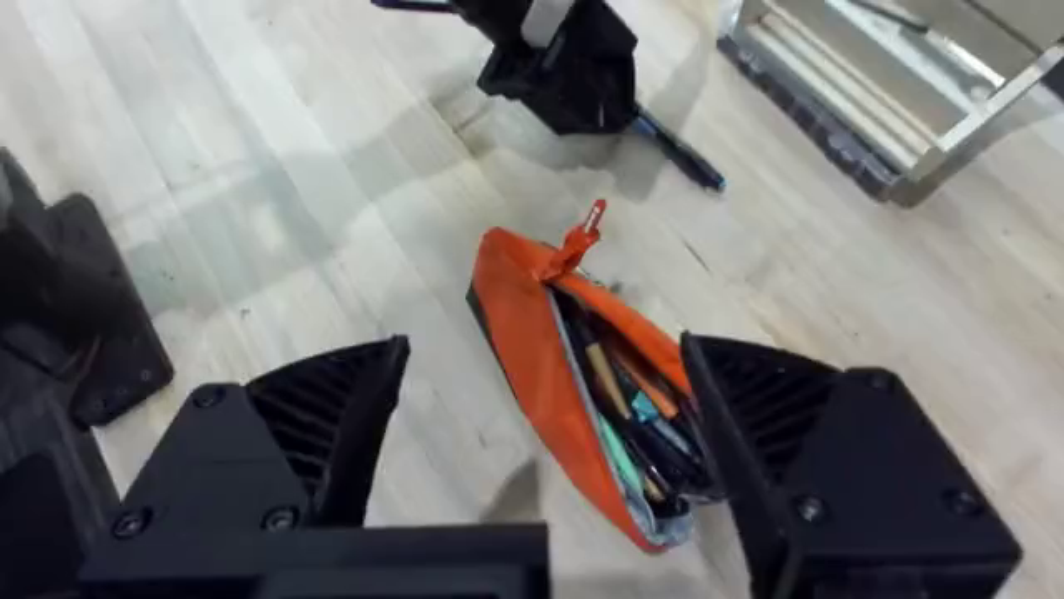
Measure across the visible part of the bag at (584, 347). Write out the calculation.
Actual size ≈ 20.5 cm
Endpoints: (531, 240), (682, 542)
Size in the image = √((682 - 531)² + (542 - 240)²) = 338 px
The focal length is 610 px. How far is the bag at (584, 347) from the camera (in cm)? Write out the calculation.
Distance from the camera = focal length × actual size / size in the image = 610 × 20.5 / 338 = 37.0 cm
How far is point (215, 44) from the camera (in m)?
0.579
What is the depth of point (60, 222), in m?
0.514
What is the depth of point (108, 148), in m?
0.547
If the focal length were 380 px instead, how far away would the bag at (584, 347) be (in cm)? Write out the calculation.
Distance from the camera = focal length × actual size / size in the image = 380 × 20.5 / 338 = 23.0 cm
